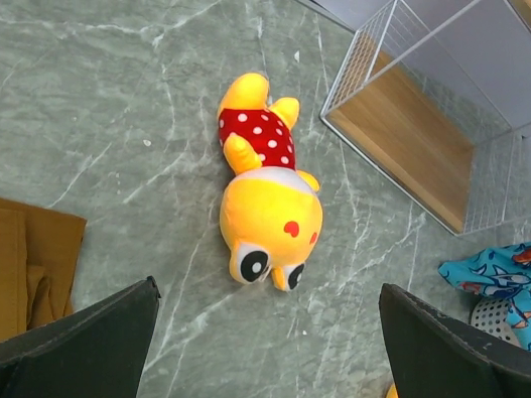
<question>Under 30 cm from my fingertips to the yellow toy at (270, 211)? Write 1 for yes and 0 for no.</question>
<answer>1</answer>
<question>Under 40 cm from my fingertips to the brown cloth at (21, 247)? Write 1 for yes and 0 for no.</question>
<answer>1</answer>
